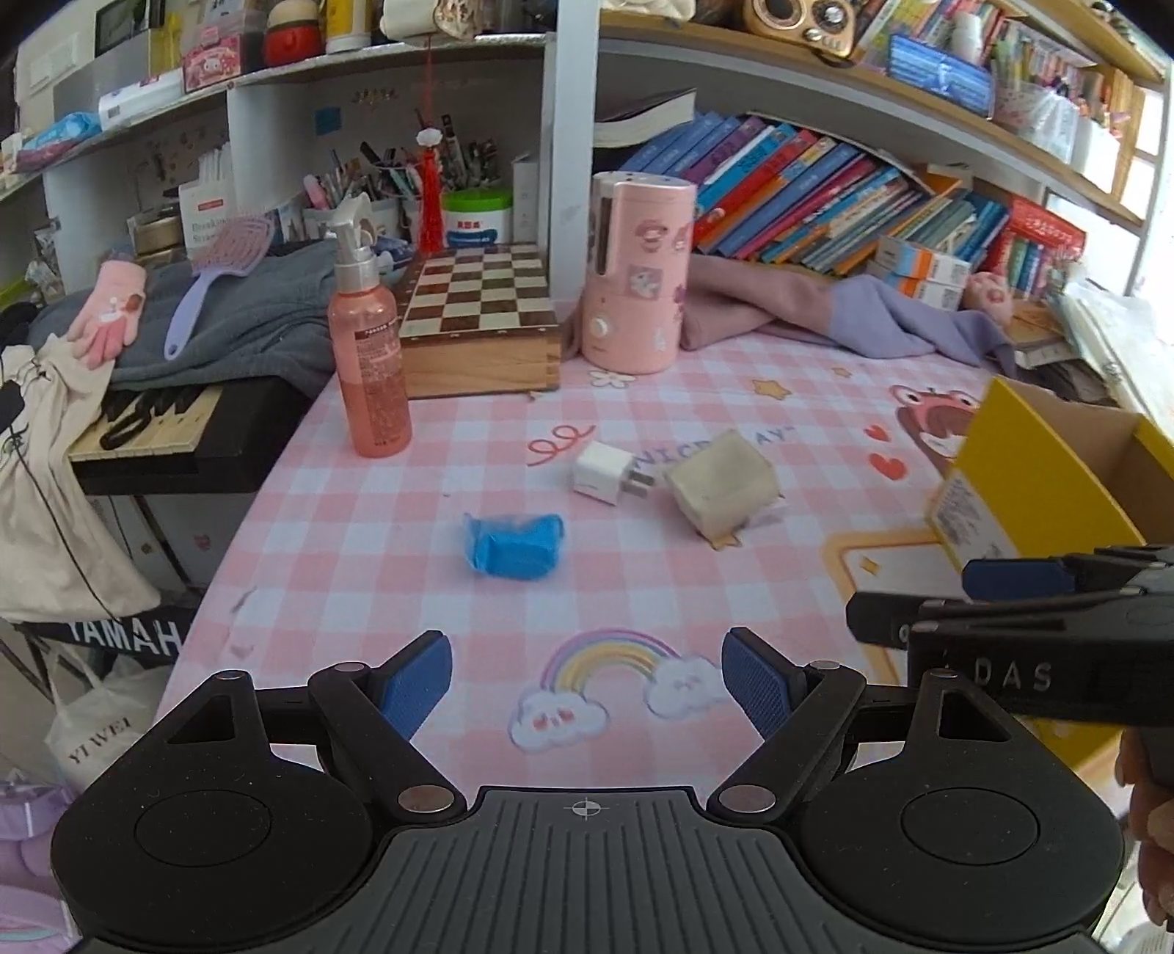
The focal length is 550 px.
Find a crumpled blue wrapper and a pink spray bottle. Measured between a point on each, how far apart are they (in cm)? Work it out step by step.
Crumpled blue wrapper: pixel (513, 547), depth ~ 27.0 cm
Pink spray bottle: pixel (368, 344), depth ~ 29.4 cm
Difference across the image ~ 14.8 cm
Depth difference = 29.4 - 27.0 = 2.4 cm
Straight-line distance = sqrt(difference across the image**2 + depth difference**2) = sqrt(14.8**2 + 2.4**2) = 15.0 cm
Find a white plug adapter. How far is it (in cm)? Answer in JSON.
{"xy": [602, 472], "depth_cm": 31.6}
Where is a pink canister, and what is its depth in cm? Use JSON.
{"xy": [636, 271], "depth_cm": 39.1}
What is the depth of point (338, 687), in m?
0.086
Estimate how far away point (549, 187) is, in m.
0.511
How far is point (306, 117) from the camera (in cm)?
59.3
